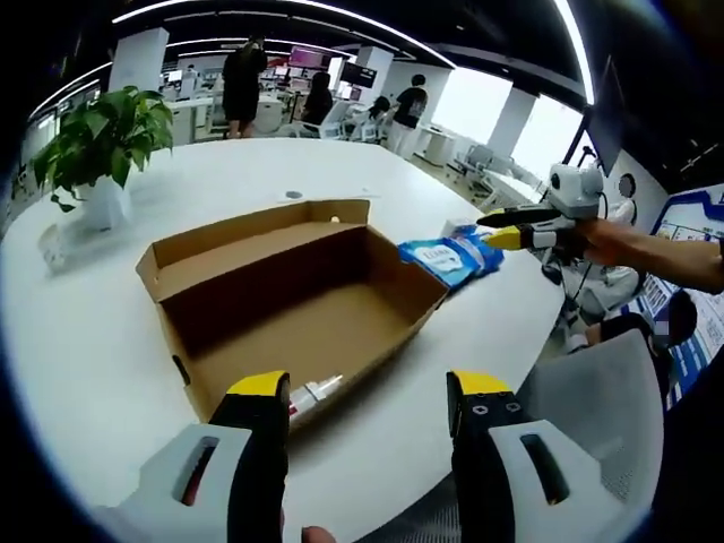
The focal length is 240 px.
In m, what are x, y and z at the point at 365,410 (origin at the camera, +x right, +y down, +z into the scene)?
(-0.005, 0.157, 0.235)

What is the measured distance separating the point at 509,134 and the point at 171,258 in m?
5.433

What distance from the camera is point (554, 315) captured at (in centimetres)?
48.7

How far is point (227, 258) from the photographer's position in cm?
25.6

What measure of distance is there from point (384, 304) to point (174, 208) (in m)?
0.487

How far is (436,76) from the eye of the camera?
14.436 ft

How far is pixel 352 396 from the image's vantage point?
0.799ft

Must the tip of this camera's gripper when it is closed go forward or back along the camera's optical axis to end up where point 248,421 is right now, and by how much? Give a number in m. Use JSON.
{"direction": "back", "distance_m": 0.063}

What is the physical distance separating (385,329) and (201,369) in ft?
0.800

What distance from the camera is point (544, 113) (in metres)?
2.990

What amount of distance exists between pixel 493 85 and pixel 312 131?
431.7cm

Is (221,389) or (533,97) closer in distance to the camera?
(221,389)

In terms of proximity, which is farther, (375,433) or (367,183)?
(367,183)

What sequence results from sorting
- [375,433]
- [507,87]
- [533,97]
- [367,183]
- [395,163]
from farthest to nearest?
[507,87] > [533,97] > [395,163] > [367,183] > [375,433]

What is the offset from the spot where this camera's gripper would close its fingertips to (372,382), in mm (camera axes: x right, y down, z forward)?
(5, 84, 139)

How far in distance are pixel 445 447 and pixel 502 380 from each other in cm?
15.5

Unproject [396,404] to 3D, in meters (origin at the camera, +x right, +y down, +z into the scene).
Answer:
(0.030, 0.158, 0.249)

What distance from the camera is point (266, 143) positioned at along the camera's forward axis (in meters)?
0.813

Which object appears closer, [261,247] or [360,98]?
[261,247]

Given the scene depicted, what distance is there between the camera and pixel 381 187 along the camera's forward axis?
0.721 meters

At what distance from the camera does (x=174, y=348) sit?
14.0 cm

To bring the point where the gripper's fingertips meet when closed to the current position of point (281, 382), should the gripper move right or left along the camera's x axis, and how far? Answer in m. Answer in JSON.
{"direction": "left", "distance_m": 0.038}

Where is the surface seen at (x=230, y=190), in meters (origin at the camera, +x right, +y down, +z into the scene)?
(-0.339, -0.191, 0.483)

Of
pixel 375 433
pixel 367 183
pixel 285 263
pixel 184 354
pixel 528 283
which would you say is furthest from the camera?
pixel 367 183

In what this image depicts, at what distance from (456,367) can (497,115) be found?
547.6 centimetres

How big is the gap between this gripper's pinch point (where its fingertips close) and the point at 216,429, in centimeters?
8.7

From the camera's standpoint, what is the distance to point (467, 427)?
0.220 ft
